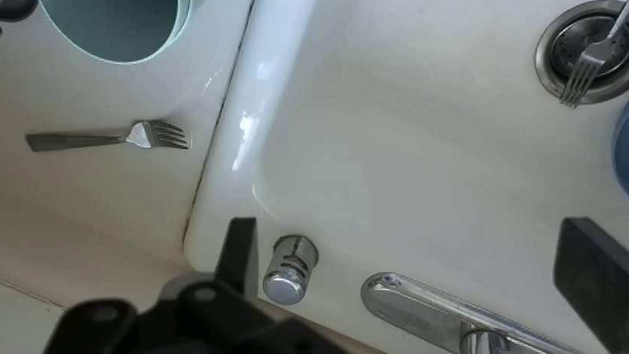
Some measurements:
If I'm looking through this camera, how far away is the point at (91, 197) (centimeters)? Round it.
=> about 58 centimeters
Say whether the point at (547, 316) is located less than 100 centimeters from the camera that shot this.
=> yes
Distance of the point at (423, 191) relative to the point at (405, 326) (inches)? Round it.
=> about 8 inches
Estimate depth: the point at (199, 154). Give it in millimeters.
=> about 531 millimeters
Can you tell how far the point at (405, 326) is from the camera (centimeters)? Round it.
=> about 57 centimeters
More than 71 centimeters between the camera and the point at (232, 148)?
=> no
